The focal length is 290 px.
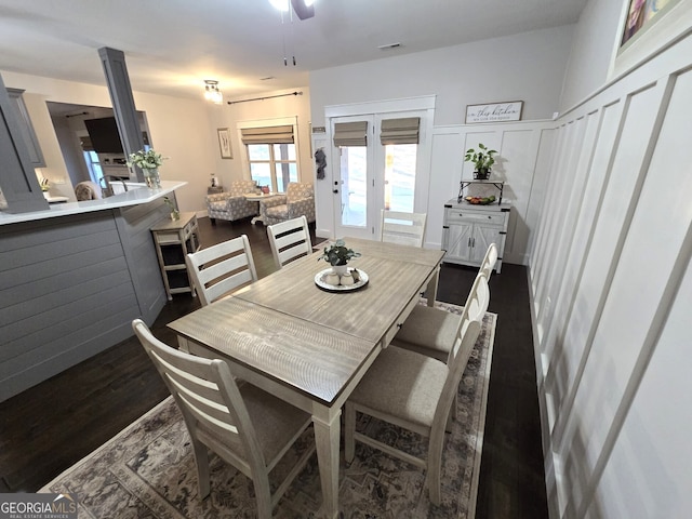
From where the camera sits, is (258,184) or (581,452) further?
(258,184)

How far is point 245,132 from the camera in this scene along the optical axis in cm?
657

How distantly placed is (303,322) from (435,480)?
867 mm

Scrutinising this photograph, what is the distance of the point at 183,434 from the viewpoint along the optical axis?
1.61 meters

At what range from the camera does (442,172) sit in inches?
155

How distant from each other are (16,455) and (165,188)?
8.16 feet

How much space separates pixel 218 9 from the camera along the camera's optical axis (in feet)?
7.88

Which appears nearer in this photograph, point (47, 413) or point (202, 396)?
point (202, 396)

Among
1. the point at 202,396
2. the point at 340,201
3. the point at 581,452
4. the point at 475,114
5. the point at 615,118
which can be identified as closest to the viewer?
the point at 202,396

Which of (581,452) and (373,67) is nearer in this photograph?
(581,452)

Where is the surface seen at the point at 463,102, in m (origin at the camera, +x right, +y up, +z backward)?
(1.44, 1.93, -3.57)

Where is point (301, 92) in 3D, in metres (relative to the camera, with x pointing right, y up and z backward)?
(-0.87, 3.25, -5.66)

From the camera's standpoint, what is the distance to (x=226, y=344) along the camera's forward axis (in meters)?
1.17

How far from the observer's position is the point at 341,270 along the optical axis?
65.2 inches

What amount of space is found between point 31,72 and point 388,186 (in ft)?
17.8

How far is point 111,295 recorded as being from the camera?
233 centimetres

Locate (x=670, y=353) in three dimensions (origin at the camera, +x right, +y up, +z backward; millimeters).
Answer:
(754, -217, -674)

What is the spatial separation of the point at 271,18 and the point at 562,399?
3492 mm

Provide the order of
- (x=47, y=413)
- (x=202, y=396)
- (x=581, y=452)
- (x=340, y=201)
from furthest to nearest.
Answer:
1. (x=340, y=201)
2. (x=47, y=413)
3. (x=581, y=452)
4. (x=202, y=396)

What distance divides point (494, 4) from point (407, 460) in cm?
341

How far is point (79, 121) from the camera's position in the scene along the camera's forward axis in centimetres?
716

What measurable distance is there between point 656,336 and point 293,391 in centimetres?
104

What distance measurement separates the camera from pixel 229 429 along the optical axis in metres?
0.95
